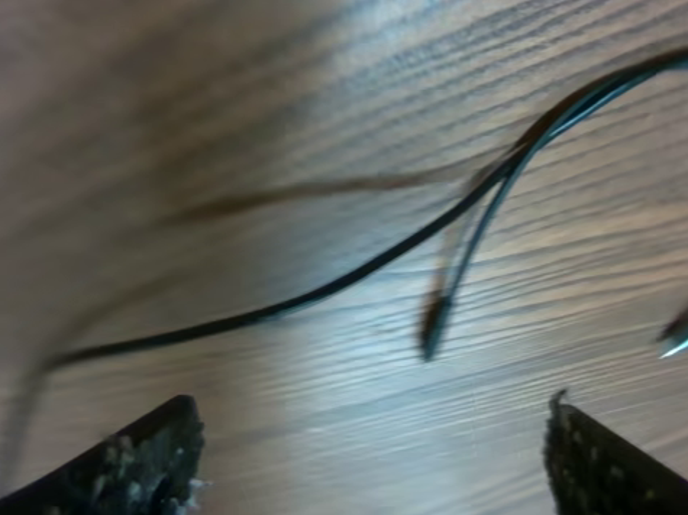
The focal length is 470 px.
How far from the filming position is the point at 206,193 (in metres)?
0.19

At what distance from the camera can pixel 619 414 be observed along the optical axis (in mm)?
263

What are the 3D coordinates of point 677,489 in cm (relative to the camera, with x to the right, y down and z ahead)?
(4.3, 3.0, 5.8)

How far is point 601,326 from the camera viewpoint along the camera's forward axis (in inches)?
9.10

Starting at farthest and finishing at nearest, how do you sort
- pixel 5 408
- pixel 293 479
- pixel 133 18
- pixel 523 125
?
pixel 293 479 > pixel 5 408 > pixel 523 125 > pixel 133 18

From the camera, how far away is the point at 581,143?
0.19 meters

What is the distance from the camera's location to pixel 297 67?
6.60 inches

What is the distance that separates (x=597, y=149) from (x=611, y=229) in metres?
0.04

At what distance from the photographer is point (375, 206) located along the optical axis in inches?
7.62

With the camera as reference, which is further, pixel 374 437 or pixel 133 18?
pixel 374 437

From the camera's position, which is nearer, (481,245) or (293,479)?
(481,245)

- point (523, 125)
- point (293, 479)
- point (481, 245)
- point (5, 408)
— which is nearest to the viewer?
point (523, 125)

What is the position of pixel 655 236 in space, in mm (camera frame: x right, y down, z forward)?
(146, -10, 208)

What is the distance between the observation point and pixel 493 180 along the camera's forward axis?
19.1cm

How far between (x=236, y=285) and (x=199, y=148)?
0.06 m

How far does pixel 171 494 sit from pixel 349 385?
6.12 inches

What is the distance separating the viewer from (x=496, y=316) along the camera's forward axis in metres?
0.22

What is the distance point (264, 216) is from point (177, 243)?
0.04m

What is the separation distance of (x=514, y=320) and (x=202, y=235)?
0.15 m

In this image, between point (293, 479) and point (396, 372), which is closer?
point (396, 372)

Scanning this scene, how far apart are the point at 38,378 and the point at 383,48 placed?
20.8 centimetres

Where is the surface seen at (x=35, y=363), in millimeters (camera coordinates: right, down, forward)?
(-137, 47, 219)

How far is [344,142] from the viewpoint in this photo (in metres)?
0.18
